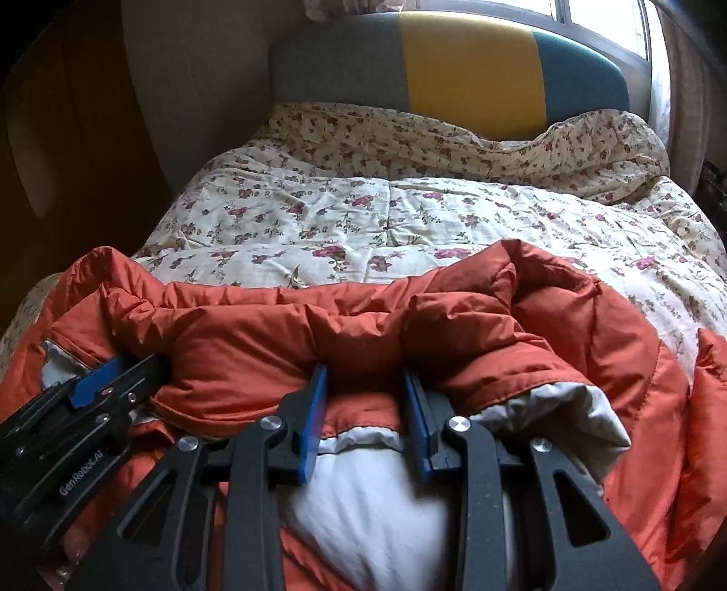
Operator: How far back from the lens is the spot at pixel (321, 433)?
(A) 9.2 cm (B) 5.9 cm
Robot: (A)
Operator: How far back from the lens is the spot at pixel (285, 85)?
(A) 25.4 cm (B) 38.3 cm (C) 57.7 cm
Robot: (C)
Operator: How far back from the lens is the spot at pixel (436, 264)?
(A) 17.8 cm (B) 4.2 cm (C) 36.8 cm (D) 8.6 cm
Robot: (A)
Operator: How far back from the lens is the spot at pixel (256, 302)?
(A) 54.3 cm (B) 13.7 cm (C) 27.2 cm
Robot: (B)
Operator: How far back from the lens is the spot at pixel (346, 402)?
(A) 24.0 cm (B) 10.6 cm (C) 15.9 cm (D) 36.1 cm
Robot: (B)
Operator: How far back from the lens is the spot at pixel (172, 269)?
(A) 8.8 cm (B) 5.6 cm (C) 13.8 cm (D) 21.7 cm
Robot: (D)
